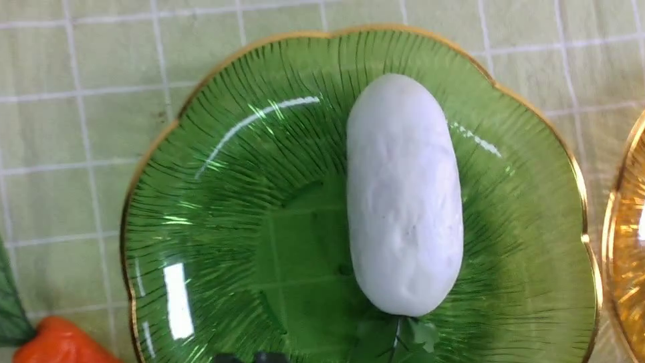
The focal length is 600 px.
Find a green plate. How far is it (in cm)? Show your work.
Location: (222, 220)
Edges: (134, 179), (597, 312)
Size in pixels = √((597 − 134)² + (312 − 179)²) = 482 px
Actual size ≈ 24.7 cm
Distance = focal length × actual size / size in pixels = 600 × 24.7 / 482 = 30.7 cm
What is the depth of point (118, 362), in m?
0.308
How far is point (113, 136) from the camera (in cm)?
33.7
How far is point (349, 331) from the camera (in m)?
0.340
